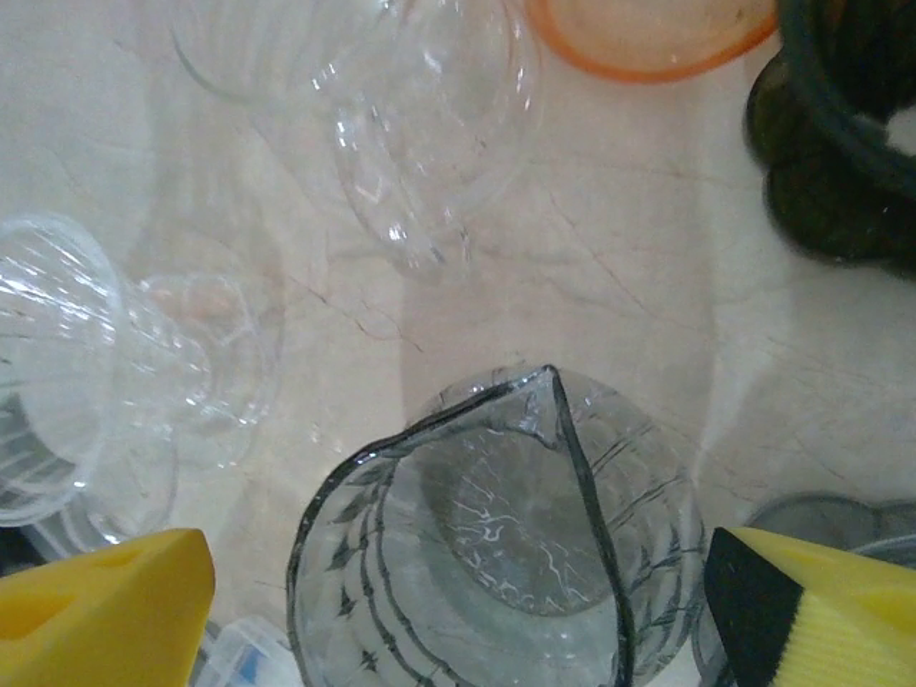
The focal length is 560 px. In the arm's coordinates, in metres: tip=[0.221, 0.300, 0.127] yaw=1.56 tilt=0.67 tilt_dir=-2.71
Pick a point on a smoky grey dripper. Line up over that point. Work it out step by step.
Smoky grey dripper: at (494, 528)
Where the gripper would land: (560, 487)
Offset right in the image: about -0.023 m
Offset up in the image: about -0.015 m
Image right, in the arm's axes = (cos(yaw), sin(yaw)) = (cos(1.56), sin(1.56)) = (0.011, 1.000)
Image up, in the arm's axes = (-sin(yaw), cos(yaw)) = (-1.000, 0.011)
Move = offset right * image right + offset up * image up = -0.023 * (0.011, 1.000) + (-0.015) * (-1.000, 0.011) = (0.015, -0.023) m
Target = tip + move = (0.221, 0.300) + (0.015, -0.023) = (0.236, 0.277) m
Length of the move = sqrt(0.015^2 + (-0.023)^2) = 0.027 m
Lined up to begin with (within 0.02 m)? 0.027 >= 0.02, so no
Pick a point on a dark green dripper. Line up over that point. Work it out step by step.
Dark green dripper: at (846, 143)
Where the gripper would land: (560, 487)
Offset right in the image: about 0.070 m
Offset up in the image: about 0.075 m
Image right, in the arm's axes = (cos(yaw), sin(yaw)) = (cos(1.56), sin(1.56)) = (0.011, 1.000)
Image up, in the arm's axes = (-sin(yaw), cos(yaw)) = (-1.000, 0.011)
Move = offset right * image right + offset up * image up = 0.070 * (0.011, 1.000) + 0.075 * (-1.000, 0.011) = (-0.074, 0.071) m
Target = tip + move = (0.221, 0.300) + (-0.074, 0.071) = (0.147, 0.371) m
Length of the move = sqrt((-0.074)^2 + 0.071^2) = 0.103 m
Lined up to begin with (within 0.02 m)? 0.103 >= 0.02, so no
